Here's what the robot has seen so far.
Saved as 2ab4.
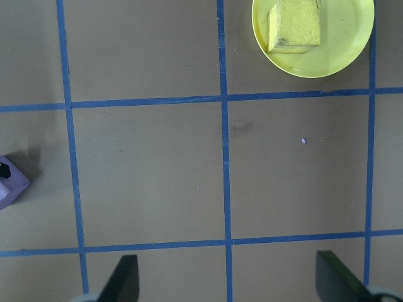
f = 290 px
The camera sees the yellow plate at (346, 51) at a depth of 44.8 centimetres.
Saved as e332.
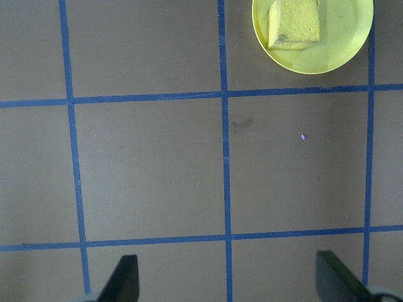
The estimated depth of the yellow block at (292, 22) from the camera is 39.0 centimetres.
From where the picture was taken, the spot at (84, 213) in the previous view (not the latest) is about 47.9 centimetres away.
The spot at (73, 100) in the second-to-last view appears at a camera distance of 45.5 centimetres.
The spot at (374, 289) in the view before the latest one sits 51.0 centimetres from the camera.
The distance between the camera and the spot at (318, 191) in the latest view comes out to 48.8 centimetres.
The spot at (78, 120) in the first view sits 45.9 centimetres from the camera.
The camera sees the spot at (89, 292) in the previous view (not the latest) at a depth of 49.6 centimetres.
